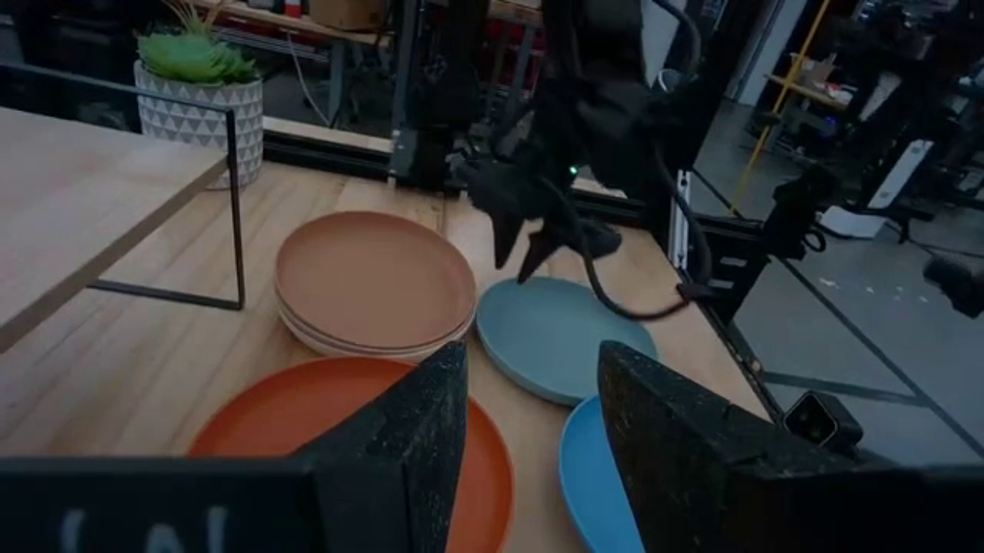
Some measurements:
nearest fingertip candidate the tan plate at (374, 277) vs the orange plate at (299, 401)	The orange plate
fingertips to the blue plate at (600, 509)	Right by 62 millimeters / down by 212 millimeters / forward by 174 millimeters
